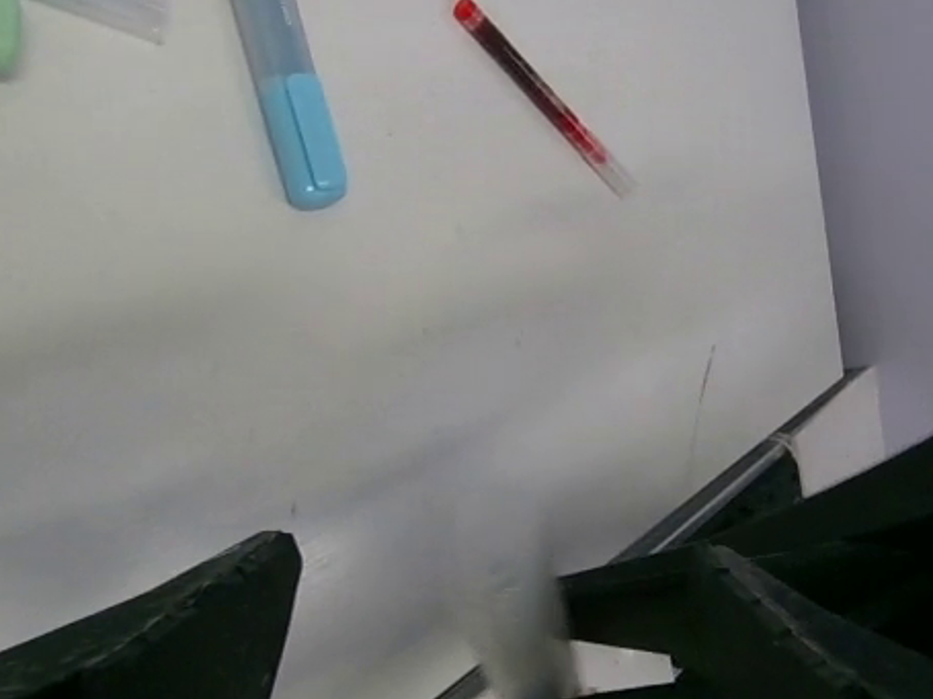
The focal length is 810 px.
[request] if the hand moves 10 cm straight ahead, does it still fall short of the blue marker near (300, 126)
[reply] yes
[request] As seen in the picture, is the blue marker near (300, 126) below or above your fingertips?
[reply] above
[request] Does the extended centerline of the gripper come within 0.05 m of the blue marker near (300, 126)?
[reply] no
